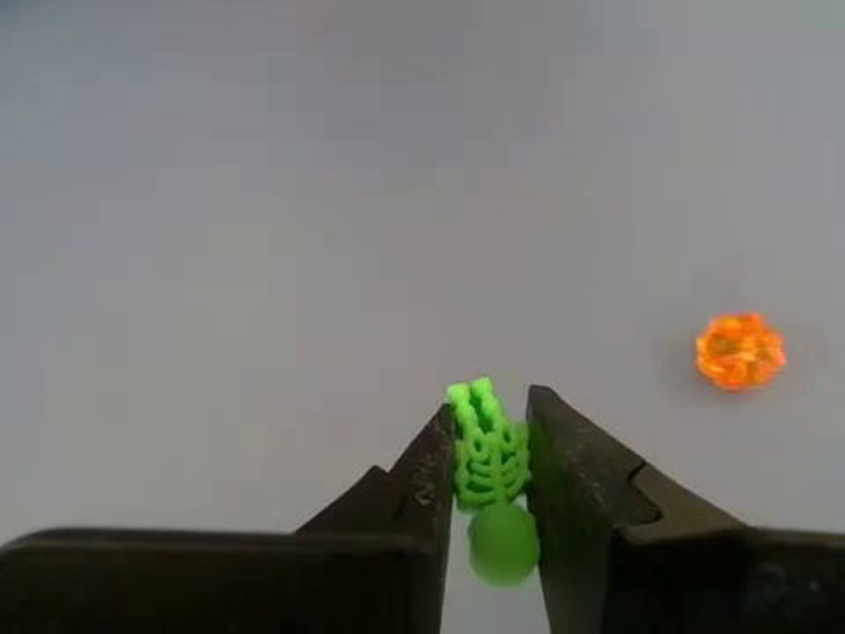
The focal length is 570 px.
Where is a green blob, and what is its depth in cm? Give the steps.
Location: (504, 529)
Endpoints: (501, 503), (507, 584)
Span in the image = sqrt((507 - 501)^2 + (584 - 503)^2) = 81 px
Physical span ≈ 1.3 cm
Depth = focal length * physical span / span in the image = 570 * 1.3 / 81 = 9.1 cm
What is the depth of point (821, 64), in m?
0.23
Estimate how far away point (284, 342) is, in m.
0.20
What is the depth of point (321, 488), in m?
0.18
